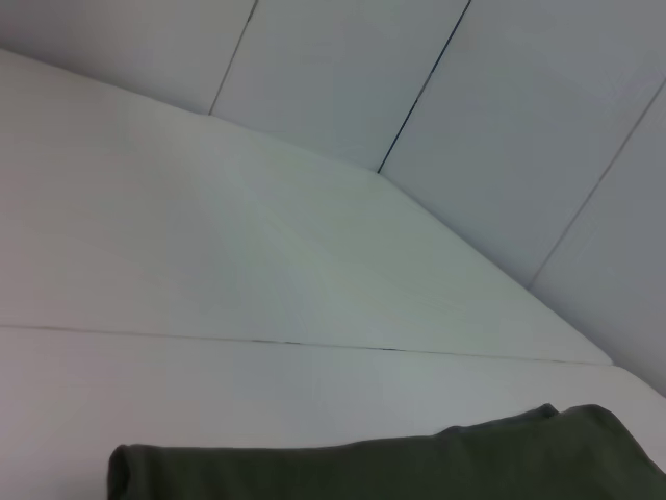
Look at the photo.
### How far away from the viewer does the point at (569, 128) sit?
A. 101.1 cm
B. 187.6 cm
A

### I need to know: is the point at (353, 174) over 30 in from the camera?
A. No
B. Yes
B

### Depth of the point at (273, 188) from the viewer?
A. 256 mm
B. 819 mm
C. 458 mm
B

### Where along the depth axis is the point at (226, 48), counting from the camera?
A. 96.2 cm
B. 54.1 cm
A

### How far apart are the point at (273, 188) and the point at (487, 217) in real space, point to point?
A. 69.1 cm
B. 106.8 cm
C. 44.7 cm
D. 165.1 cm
C

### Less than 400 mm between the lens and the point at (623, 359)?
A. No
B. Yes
A

